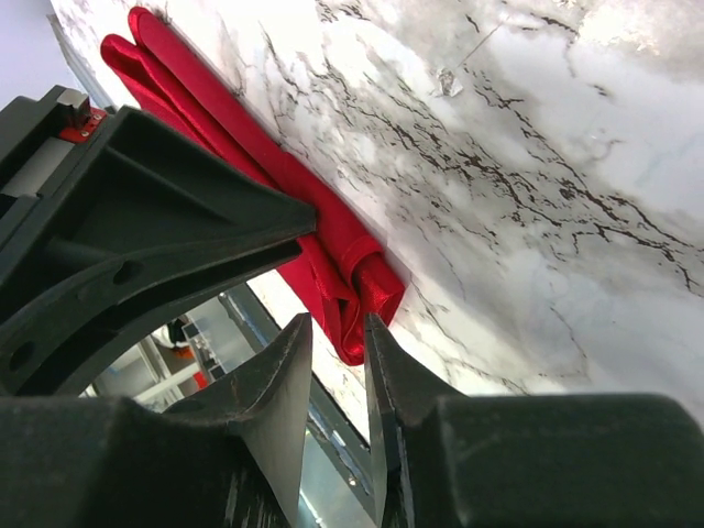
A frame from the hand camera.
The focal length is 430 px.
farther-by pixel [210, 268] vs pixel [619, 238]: 2.9 in
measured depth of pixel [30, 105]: 5.2 in
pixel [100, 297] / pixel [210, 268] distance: 1.9 in
